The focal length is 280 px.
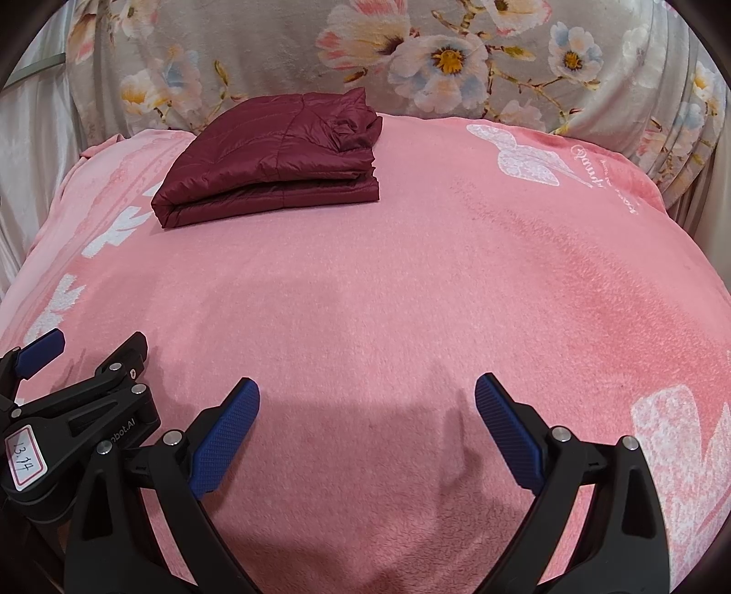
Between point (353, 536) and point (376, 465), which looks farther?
point (376, 465)

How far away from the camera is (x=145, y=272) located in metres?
0.206

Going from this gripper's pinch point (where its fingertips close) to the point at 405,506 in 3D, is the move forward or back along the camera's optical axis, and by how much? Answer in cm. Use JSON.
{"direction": "back", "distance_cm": 3.5}

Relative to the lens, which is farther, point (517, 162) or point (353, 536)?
point (517, 162)

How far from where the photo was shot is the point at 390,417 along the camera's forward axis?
125 millimetres

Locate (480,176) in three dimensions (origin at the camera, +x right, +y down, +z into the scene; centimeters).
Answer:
(15.3, -15.8, 32.4)

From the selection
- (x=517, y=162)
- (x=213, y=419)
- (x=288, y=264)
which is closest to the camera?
(x=213, y=419)

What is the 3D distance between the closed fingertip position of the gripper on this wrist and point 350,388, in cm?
1.4

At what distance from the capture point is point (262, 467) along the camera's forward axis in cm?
10.6

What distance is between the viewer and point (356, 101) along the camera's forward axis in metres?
0.305

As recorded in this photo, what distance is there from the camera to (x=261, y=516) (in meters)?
0.089

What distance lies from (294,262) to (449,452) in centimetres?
16.5

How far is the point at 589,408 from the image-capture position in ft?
0.377

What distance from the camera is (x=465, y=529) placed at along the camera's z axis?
84 mm

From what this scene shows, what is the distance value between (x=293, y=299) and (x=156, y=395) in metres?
0.110

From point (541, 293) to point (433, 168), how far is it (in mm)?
230

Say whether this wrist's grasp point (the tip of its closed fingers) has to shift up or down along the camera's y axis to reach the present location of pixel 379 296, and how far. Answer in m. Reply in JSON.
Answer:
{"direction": "up", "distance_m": 0.037}

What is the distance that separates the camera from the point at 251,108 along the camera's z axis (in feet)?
1.026

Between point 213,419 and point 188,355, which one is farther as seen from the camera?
point 188,355

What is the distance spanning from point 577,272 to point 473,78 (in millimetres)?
497

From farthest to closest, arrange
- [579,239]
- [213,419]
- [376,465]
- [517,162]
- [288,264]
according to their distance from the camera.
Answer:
[517,162], [579,239], [288,264], [376,465], [213,419]

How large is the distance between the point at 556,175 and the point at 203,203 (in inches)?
20.04

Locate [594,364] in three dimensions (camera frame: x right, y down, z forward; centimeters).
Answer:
(14.9, 4.4, 13.3)

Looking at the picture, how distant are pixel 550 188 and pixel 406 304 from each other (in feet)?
1.068

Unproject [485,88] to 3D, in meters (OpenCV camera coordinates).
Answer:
(0.263, -0.450, 0.443)

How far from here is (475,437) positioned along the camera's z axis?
11.5cm

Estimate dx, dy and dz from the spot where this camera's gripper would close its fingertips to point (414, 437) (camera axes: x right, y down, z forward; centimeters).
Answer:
(2.2, 2.8, -1.2)
